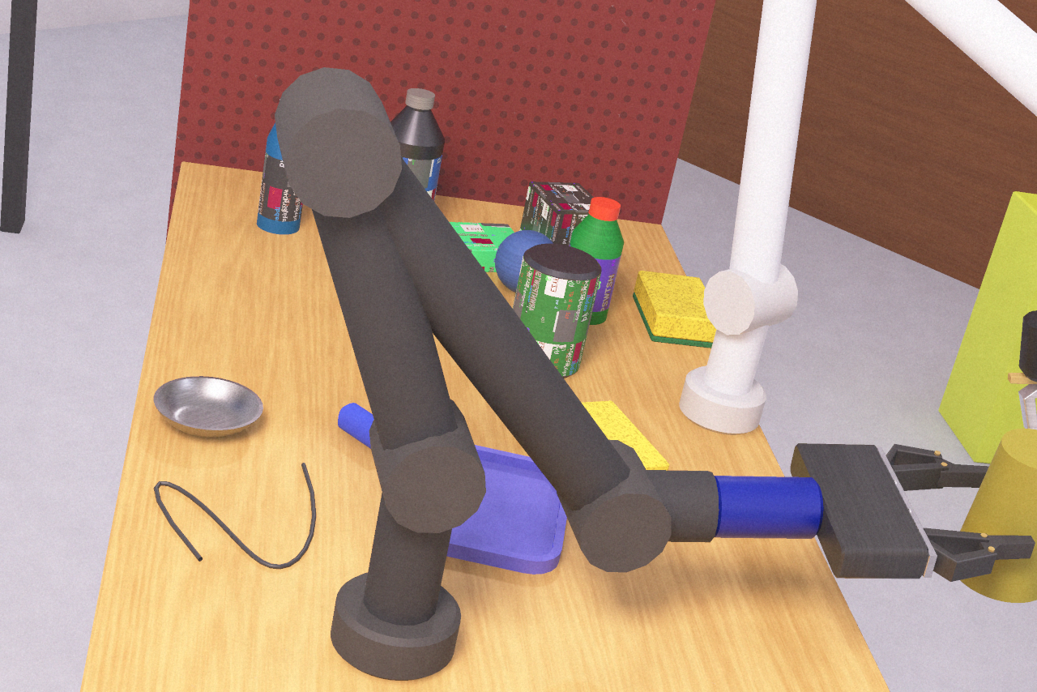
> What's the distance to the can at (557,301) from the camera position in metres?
1.48
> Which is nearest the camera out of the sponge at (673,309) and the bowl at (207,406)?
bowl
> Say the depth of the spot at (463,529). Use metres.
1.26
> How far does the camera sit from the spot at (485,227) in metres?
1.77
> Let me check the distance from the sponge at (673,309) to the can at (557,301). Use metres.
0.20
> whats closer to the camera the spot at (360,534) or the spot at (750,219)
spot at (360,534)
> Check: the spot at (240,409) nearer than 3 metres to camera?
Yes
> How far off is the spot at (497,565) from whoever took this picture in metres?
1.23
